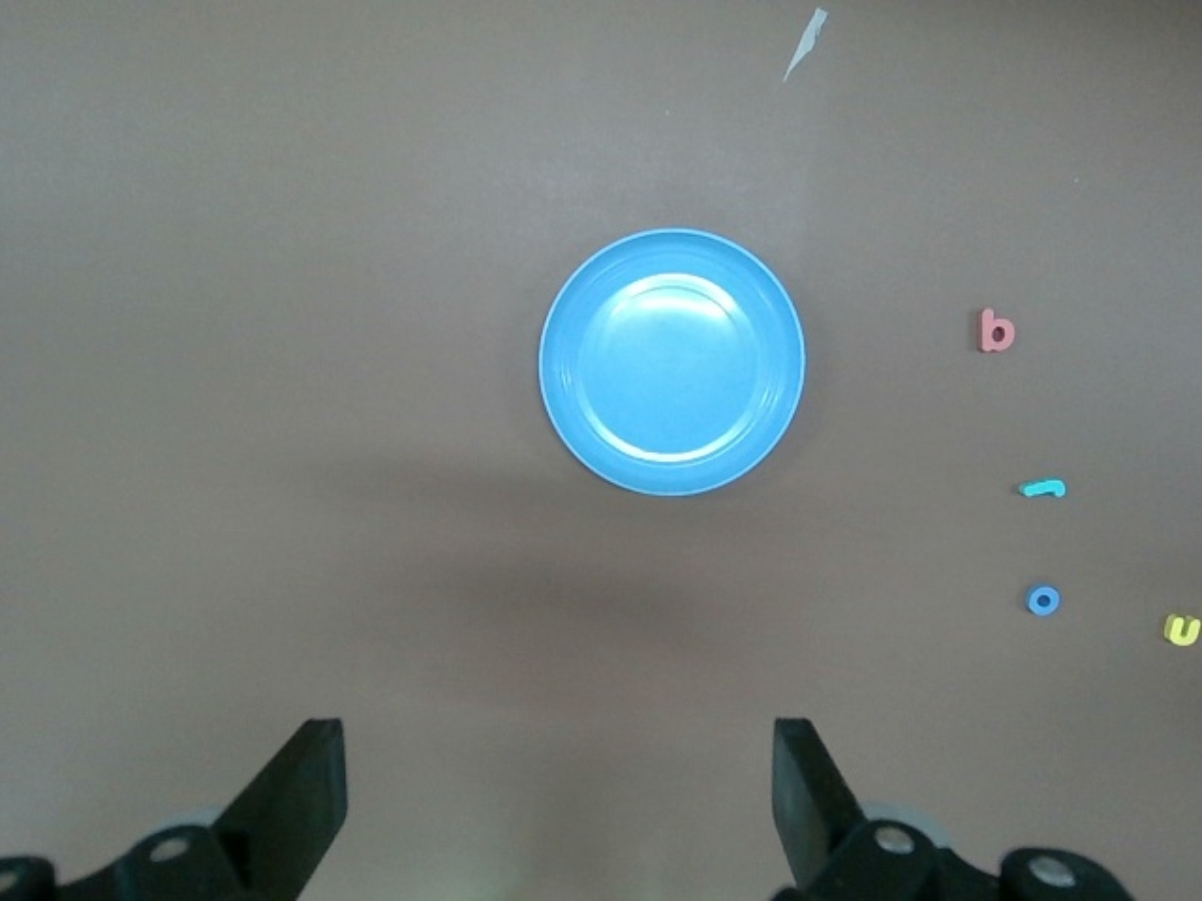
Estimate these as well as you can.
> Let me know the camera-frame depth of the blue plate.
55.5 centimeters.
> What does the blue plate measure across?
19.7 centimeters.
